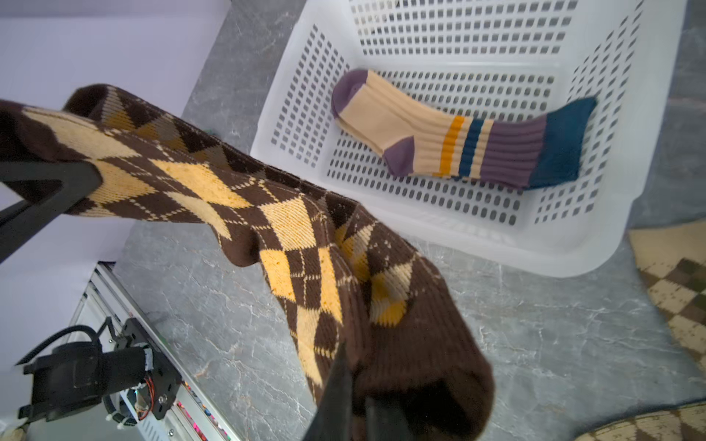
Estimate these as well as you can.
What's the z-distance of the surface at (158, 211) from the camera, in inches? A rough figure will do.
The camera is 6 in from the surface at (158, 211).

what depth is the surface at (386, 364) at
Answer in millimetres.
69 mm from the camera.

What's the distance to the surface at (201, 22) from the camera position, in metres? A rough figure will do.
The camera is 0.61 m from the surface at (201, 22).

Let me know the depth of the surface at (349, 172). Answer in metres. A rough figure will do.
Depth: 0.36 m.

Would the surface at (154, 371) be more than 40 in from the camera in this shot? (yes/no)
No.

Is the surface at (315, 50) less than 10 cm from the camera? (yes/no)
No.

